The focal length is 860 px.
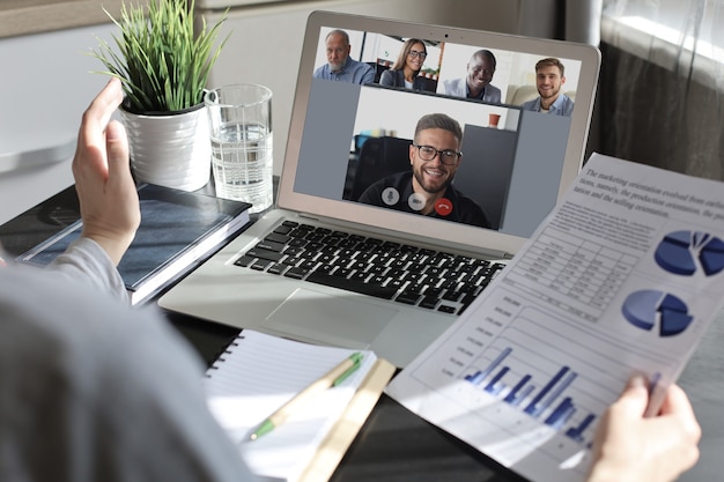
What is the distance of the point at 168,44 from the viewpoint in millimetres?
1384

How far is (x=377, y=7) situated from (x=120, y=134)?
1656 millimetres

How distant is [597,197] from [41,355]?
2.45 feet

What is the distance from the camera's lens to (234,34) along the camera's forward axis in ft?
7.75

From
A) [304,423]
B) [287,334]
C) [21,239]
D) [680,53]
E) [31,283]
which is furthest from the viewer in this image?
[680,53]

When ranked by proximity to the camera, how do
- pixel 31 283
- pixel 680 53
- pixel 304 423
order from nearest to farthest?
pixel 31 283
pixel 304 423
pixel 680 53

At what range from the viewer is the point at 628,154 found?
92.1 inches

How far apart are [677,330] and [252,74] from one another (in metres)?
1.83

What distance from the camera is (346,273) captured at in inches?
45.7

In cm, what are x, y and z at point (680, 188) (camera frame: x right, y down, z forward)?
(33, -5, 89)

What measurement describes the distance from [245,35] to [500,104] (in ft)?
4.42

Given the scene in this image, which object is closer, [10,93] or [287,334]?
[287,334]

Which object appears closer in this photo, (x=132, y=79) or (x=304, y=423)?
(x=304, y=423)

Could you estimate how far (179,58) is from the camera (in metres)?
1.37

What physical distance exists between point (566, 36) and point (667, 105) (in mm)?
343

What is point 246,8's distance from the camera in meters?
2.36

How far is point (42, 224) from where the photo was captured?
4.33 ft

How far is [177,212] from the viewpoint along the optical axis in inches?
50.7

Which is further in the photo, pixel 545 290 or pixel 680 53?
pixel 680 53

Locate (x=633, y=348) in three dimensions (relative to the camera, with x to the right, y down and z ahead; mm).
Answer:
(261, 103, 826)

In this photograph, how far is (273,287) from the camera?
3.73 feet

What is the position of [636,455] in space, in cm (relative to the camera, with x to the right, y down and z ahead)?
(23, 18, 73)

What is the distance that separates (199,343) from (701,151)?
4.76 feet
